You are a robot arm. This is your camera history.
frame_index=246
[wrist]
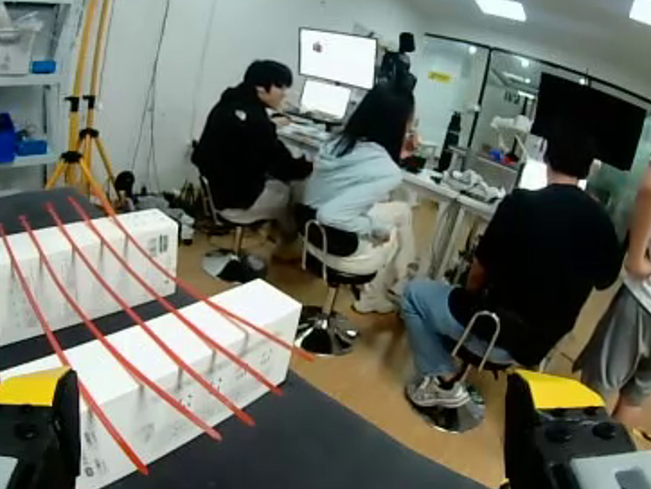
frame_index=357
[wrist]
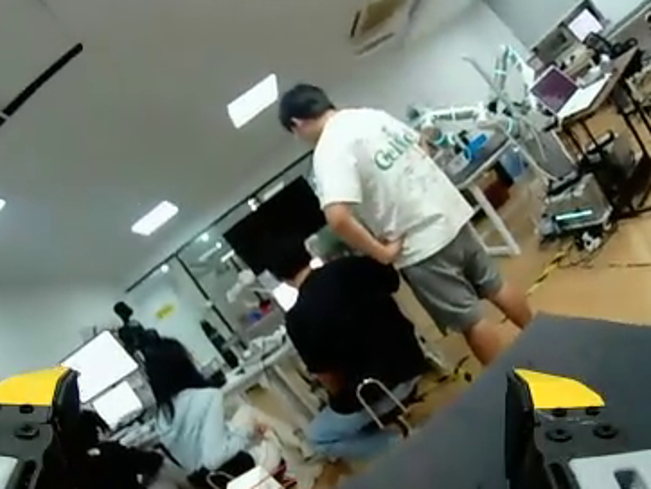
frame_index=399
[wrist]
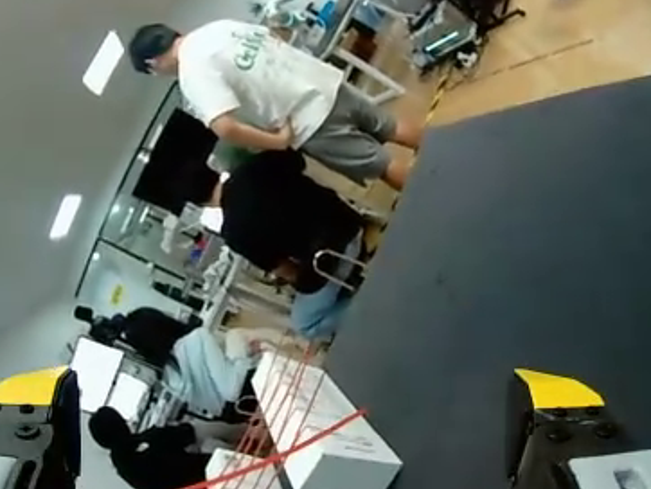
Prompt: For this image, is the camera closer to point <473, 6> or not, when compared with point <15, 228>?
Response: yes

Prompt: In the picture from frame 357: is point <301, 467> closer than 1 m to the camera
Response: no

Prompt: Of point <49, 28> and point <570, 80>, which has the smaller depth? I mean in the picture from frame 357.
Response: point <49, 28>

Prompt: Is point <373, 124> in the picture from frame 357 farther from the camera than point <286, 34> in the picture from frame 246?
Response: no

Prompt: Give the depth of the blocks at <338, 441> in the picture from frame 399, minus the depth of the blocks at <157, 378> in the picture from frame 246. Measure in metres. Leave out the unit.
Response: 0.14

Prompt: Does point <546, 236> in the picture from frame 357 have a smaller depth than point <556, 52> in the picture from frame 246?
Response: yes

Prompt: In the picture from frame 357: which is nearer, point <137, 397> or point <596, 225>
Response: point <596, 225>

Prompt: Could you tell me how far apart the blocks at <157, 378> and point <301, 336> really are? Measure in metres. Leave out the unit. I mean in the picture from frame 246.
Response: 1.47

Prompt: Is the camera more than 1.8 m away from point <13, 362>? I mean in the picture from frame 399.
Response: yes

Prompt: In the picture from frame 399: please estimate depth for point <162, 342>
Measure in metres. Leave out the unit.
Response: 1.45

